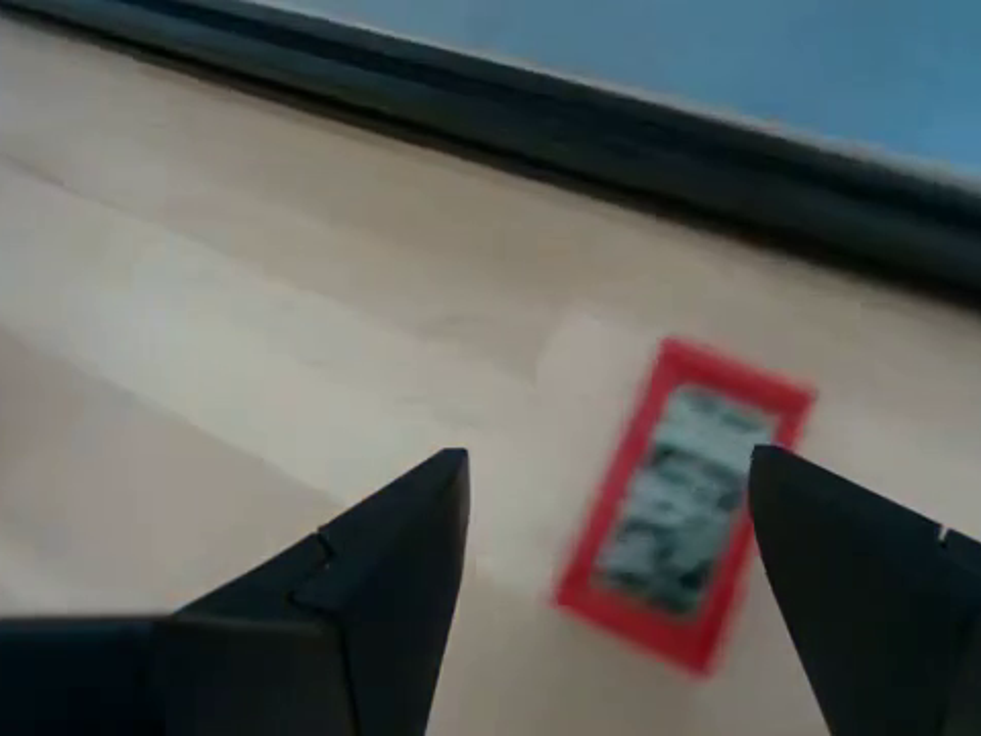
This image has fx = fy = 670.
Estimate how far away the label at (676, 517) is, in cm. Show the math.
Actual size ≈ 6.7 cm
Edges: (628, 640), (739, 362)
Size in the image = sqrt((739 - 628)^2 + (640 - 362)^2) = 299 px
Distance = focal length * actual size / size in the image = 670 * 6.7 / 299 = 15.0 cm
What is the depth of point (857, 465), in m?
0.147
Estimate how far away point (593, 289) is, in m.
0.170
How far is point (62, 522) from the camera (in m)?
0.172
